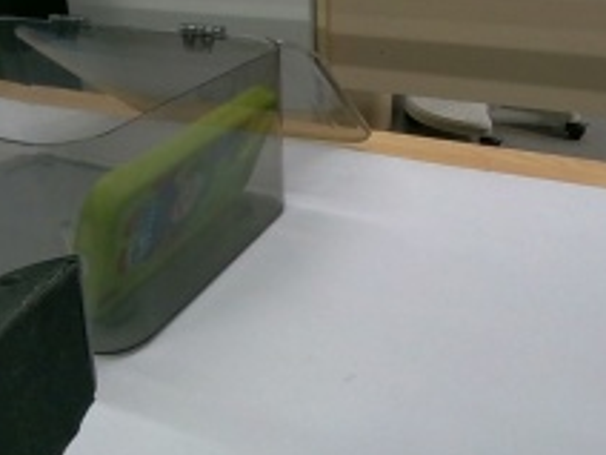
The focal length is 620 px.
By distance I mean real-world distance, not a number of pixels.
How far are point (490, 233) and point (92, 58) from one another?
276 mm

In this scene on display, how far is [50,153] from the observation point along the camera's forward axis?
22.0 centimetres

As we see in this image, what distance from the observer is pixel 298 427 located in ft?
0.751

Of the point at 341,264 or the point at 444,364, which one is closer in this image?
the point at 444,364

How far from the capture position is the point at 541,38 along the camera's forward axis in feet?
4.349

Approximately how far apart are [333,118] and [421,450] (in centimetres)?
28.4

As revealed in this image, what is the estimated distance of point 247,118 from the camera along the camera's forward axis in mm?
314

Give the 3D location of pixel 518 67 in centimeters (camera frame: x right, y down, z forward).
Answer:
(48.3, -35.7, 137.9)

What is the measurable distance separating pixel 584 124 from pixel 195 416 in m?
2.145

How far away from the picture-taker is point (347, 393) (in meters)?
0.243

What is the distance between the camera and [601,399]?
23.4 centimetres

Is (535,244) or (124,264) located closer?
(124,264)

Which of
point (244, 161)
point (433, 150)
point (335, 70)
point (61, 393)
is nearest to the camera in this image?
point (61, 393)

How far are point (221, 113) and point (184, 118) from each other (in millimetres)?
31

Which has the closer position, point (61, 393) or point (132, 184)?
point (61, 393)

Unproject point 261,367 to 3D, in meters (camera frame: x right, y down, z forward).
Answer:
(-0.017, 0.059, 0.259)

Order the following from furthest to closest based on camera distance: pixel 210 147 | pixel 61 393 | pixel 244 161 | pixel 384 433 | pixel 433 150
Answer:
pixel 433 150 > pixel 244 161 > pixel 210 147 > pixel 384 433 > pixel 61 393

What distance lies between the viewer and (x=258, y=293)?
0.306 meters

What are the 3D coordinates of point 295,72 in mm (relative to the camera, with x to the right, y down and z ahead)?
(-4, -95, 384)

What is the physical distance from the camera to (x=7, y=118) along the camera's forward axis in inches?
17.91

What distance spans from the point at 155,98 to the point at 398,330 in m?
0.231

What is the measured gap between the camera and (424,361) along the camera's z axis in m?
0.257

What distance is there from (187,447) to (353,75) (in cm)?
141.6
